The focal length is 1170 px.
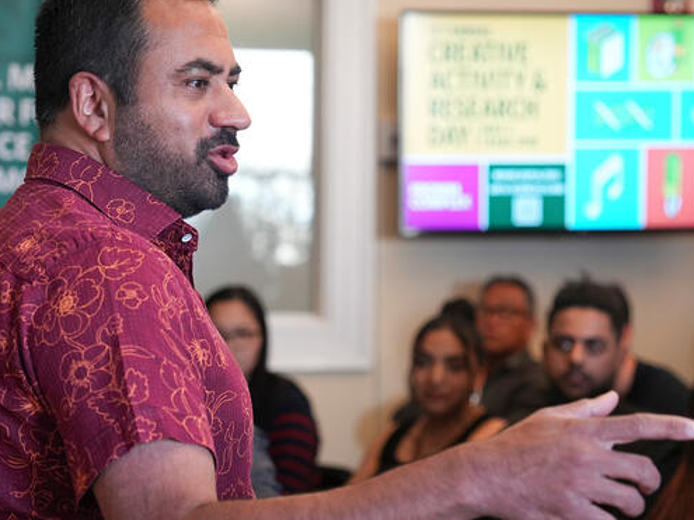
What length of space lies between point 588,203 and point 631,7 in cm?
79

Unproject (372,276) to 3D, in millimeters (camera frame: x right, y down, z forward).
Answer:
(91, 61, 4234)

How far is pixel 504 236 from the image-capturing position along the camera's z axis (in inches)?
167

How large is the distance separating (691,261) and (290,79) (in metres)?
1.66

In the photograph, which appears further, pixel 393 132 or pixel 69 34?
pixel 393 132

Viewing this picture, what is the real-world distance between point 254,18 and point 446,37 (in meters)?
0.69

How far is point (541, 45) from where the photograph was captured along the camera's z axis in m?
4.11

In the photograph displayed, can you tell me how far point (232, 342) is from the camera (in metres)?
3.53

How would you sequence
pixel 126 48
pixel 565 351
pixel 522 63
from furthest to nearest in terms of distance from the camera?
pixel 522 63 → pixel 565 351 → pixel 126 48

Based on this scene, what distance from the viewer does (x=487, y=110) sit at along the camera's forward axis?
4.12 metres

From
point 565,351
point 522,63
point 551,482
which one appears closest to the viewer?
point 551,482

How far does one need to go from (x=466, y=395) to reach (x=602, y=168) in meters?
1.18

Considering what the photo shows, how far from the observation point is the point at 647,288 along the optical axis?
14.5ft

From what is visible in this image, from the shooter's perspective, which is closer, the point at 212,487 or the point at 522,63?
the point at 212,487

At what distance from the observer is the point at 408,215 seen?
161 inches

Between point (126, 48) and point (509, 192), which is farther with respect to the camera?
point (509, 192)

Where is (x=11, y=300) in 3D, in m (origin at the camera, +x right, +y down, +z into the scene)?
(-0.30, 0.04, 1.06)

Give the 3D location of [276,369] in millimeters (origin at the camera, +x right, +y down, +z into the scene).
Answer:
(-250, 390, 4206)

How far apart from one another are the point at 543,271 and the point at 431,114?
0.75 m

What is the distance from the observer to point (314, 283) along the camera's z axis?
14.2ft

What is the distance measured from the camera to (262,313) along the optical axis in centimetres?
362

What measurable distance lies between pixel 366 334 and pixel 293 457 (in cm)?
99

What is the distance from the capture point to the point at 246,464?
1.15m
